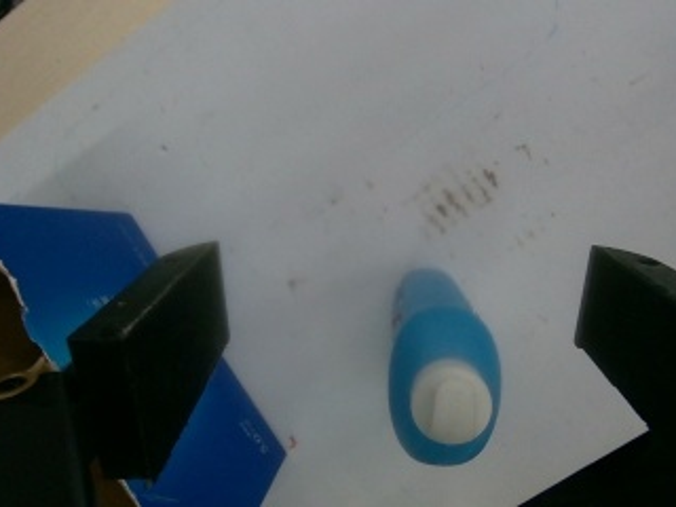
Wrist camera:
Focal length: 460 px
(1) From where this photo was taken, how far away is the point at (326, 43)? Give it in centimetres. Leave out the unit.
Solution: 36.6
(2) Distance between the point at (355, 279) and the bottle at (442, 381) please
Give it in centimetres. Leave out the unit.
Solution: 19.9
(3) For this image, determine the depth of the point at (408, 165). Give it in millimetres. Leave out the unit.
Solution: 365
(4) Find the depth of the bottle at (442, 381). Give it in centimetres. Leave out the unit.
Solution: 18.1
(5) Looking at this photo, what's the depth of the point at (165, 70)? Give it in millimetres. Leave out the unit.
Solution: 384
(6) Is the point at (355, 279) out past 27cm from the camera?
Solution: Yes.
